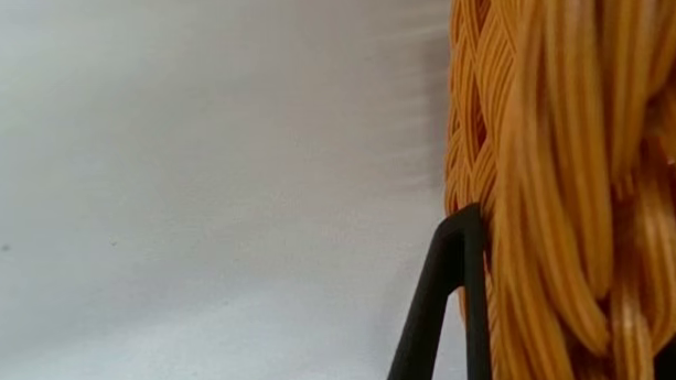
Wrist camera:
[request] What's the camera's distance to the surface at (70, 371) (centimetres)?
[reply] roughly 19.4 cm
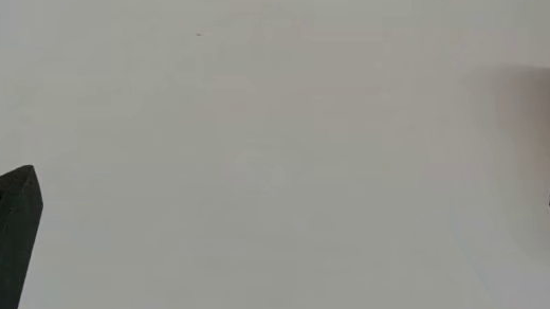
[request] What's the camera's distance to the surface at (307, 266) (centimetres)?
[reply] roughly 35.9 cm
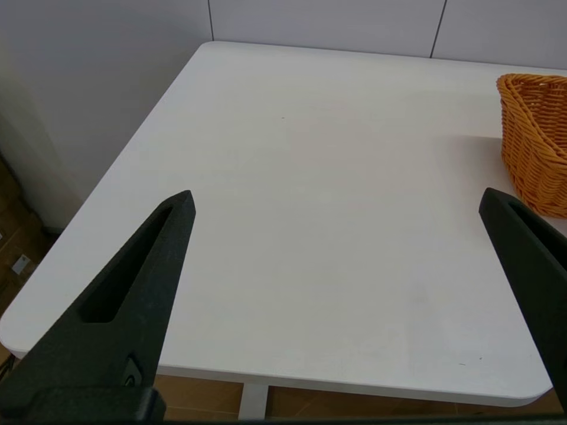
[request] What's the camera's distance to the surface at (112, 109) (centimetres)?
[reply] roughly 82.3 cm
